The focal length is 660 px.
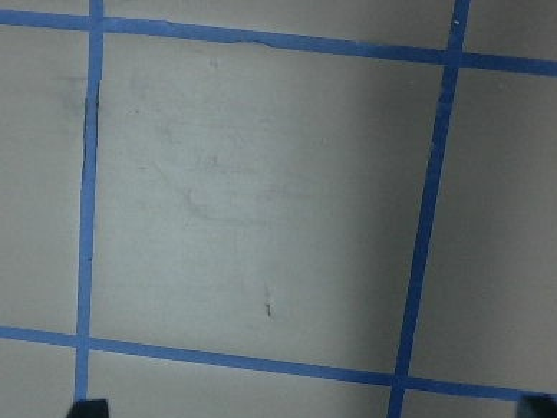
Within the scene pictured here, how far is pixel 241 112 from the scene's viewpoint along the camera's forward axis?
1.491ft

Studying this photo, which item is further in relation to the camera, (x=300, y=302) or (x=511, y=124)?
(x=300, y=302)

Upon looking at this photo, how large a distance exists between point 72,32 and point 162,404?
286 mm

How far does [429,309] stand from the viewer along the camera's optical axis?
0.49 metres

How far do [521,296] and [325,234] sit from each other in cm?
14.7

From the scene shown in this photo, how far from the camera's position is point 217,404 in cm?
51.8

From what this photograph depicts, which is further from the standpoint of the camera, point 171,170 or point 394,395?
point 394,395

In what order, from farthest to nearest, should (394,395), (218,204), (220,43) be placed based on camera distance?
(394,395) > (218,204) > (220,43)

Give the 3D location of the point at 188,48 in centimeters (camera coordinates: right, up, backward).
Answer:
(-6.1, 10.9, -44.4)

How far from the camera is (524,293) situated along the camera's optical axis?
48.3 cm

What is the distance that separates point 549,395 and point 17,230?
41.0 centimetres

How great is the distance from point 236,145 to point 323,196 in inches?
2.79

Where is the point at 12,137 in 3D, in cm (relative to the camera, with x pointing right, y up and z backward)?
(-19.0, 5.1, -46.6)

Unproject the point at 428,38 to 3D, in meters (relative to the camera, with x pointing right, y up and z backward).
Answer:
(0.099, 0.113, -0.436)

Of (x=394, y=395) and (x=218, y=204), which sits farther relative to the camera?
(x=394, y=395)

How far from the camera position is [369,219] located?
47.2cm

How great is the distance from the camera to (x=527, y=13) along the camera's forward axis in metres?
0.43

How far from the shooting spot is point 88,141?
18.29 inches

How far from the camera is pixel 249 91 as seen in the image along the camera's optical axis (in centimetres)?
45.0

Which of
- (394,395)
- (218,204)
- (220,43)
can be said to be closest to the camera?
(220,43)

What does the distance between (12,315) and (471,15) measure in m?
0.40

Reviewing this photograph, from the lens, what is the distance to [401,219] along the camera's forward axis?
0.47 metres

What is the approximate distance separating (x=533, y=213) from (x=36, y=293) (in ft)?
1.20
